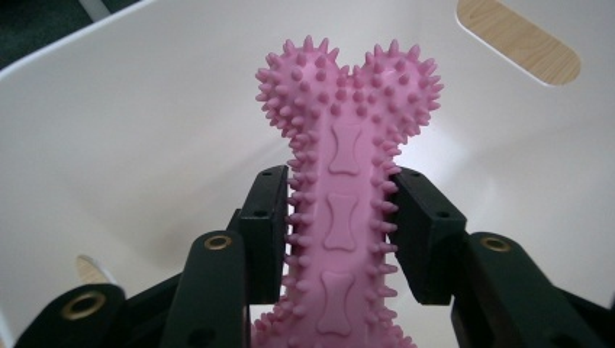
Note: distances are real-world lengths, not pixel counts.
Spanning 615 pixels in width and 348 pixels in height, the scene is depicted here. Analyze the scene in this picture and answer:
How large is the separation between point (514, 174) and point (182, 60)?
0.765 feet

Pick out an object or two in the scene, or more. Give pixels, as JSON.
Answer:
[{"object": "pink spiky bone toy", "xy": [345, 180]}]

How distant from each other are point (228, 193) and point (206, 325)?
193mm

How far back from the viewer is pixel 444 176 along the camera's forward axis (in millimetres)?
257

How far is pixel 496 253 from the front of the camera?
0.213 feet

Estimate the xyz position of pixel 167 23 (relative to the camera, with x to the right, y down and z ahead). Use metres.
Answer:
(-0.057, -0.061, 0.127)

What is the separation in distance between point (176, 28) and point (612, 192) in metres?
0.236

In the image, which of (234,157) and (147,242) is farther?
(234,157)

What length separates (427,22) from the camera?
0.230 metres

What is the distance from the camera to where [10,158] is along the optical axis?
10.5 cm

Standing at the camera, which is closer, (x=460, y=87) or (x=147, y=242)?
(x=147, y=242)

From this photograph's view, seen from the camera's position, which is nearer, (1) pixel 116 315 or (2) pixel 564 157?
(1) pixel 116 315

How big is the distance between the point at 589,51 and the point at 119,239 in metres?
0.270

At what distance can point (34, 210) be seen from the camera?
10.8 cm

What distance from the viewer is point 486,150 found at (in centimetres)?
24.8

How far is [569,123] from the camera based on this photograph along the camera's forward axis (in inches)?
7.58

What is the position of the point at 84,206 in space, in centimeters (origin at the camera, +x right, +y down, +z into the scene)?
(-10.0, 1.5, 14.1)

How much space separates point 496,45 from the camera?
202 mm
